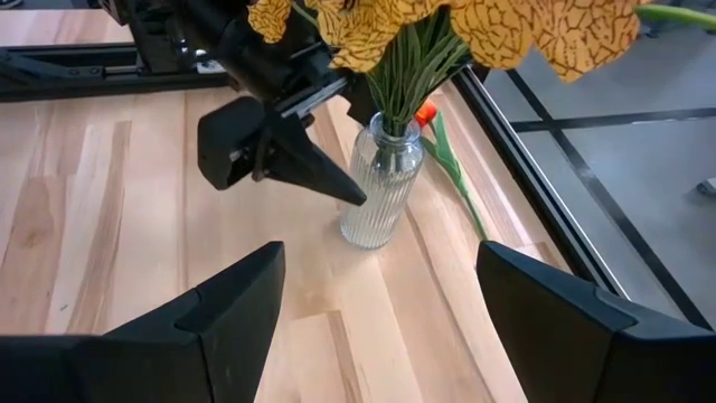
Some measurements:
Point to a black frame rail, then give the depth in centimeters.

(526, 178), 39.5 cm

